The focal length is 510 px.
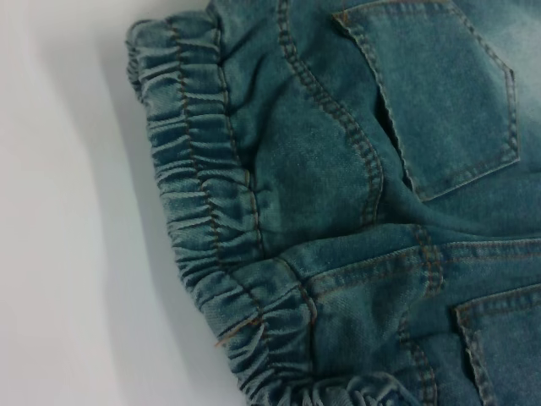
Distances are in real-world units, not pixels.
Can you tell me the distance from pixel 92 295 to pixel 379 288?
4.86 inches

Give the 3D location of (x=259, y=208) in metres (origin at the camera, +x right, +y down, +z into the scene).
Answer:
(-0.002, 0.001, 0.222)

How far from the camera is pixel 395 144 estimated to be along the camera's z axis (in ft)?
0.91

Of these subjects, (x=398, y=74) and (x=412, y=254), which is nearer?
(x=412, y=254)

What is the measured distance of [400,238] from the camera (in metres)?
0.25

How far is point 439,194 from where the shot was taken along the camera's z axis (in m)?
0.29

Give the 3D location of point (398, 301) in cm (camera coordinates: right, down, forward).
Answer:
(6.1, 4.4, 23.6)

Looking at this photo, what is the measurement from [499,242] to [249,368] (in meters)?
0.15

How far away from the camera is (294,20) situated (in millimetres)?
264

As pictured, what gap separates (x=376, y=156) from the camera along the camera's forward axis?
0.25 m

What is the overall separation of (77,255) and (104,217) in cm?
1.8

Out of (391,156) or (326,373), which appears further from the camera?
(391,156)

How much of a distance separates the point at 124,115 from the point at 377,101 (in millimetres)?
131

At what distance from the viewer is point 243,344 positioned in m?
0.20

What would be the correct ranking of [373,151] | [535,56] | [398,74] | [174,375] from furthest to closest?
1. [535,56]
2. [398,74]
3. [373,151]
4. [174,375]

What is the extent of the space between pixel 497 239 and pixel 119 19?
0.22 metres

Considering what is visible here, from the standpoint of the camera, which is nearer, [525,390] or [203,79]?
[203,79]

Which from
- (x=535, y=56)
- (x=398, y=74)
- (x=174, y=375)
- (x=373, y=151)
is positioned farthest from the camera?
(x=535, y=56)

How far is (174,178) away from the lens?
0.21 m

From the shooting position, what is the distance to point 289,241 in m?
0.23

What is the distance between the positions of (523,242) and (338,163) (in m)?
0.12

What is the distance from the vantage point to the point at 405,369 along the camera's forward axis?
9.58 inches

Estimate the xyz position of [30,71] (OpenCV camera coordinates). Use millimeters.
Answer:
(-94, -54, 209)
